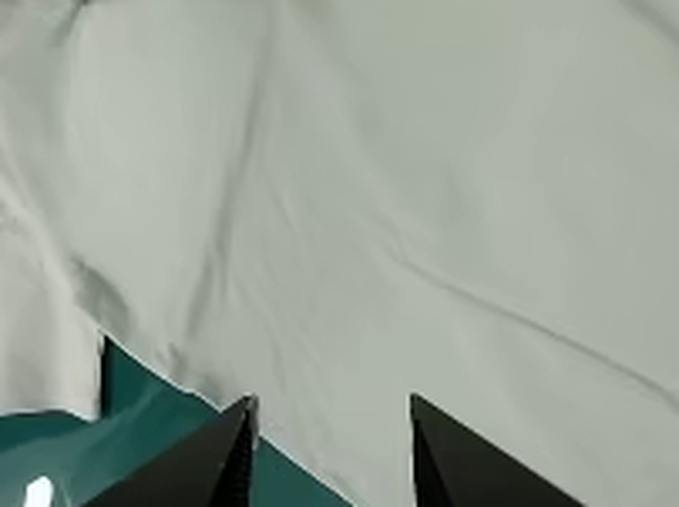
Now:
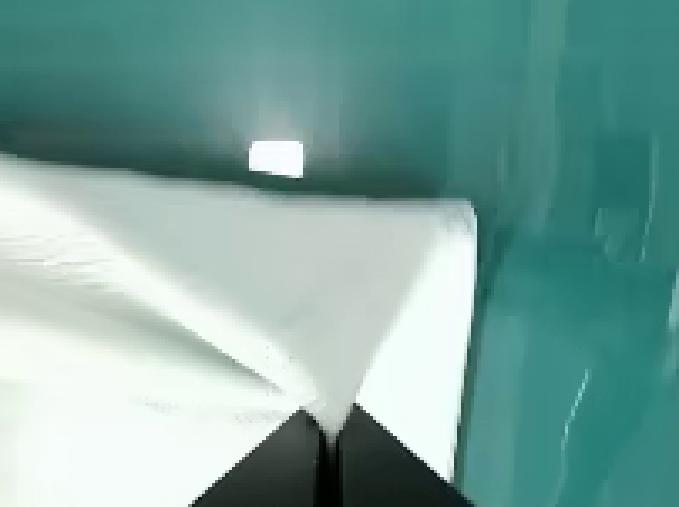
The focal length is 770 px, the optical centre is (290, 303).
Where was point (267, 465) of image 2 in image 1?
on the gripper
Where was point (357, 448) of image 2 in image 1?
on the gripper
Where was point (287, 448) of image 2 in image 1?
on the gripper
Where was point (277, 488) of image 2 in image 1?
on the gripper
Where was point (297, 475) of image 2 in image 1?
on the gripper
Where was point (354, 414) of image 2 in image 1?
on the gripper
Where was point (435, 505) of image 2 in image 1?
on the gripper
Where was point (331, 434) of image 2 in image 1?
on the gripper
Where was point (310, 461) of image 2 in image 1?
on the gripper
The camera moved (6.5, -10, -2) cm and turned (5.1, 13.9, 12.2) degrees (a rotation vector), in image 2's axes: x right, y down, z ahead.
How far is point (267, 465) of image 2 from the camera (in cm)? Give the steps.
Match in image 1: it moves with the camera, so can't triangulate
Estimated depth ≈ 13.0 cm
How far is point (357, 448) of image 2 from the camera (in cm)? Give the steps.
Match in image 1: it moves with the camera, so can't triangulate
Estimated depth ≈ 13.9 cm
